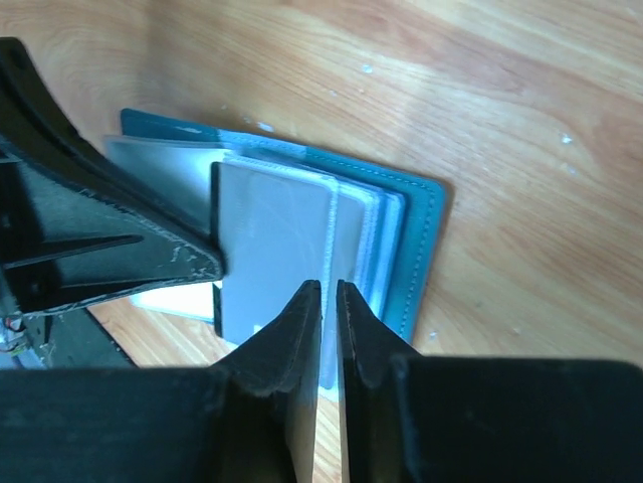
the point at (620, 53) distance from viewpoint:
107 mm
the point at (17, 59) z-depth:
164 mm
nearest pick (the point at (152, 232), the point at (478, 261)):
the point at (478, 261)
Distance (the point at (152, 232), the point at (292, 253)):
59 mm
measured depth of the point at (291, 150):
174 mm
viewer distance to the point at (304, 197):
158 mm
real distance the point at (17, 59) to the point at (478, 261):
186 mm
